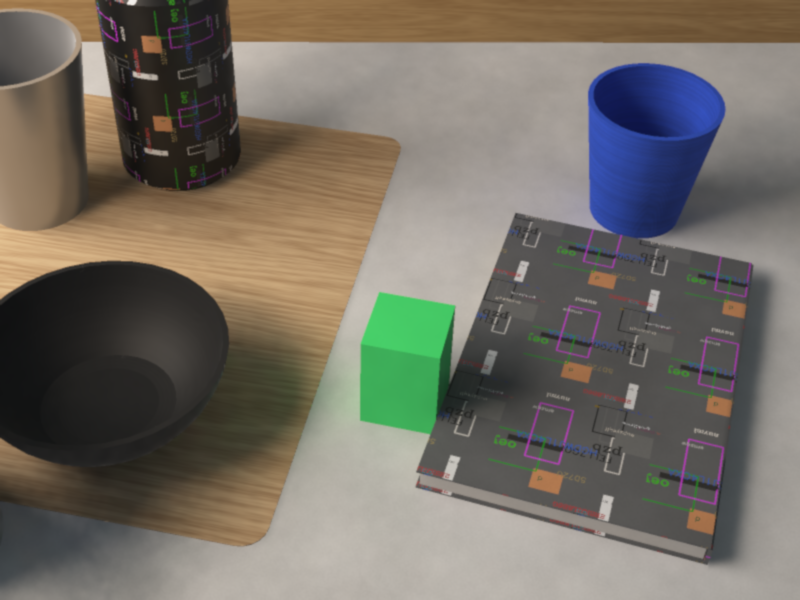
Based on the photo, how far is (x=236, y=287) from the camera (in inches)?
26.03

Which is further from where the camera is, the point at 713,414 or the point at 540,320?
the point at 540,320

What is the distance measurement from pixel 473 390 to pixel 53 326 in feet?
0.711

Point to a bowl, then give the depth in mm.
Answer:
(106, 361), 612 mm

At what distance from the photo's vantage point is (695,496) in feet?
1.800

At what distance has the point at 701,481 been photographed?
0.555 metres

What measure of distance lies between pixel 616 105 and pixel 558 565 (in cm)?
29.4

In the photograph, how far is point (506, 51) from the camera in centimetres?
84.8

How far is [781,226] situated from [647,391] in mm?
181

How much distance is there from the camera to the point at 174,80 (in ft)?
2.170

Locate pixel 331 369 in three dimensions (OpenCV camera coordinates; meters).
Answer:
(-0.036, 0.036, 0.618)

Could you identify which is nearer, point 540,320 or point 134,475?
point 134,475

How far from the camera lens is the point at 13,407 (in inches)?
22.62

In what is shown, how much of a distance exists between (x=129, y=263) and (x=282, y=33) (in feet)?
2.175

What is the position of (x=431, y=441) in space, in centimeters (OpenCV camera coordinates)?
(1.5, 6.8, 56.9)

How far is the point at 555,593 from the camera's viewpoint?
524 millimetres

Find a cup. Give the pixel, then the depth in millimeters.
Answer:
[641,165], 655 millimeters

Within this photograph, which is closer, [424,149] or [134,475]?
[134,475]

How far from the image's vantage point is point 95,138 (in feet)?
2.490
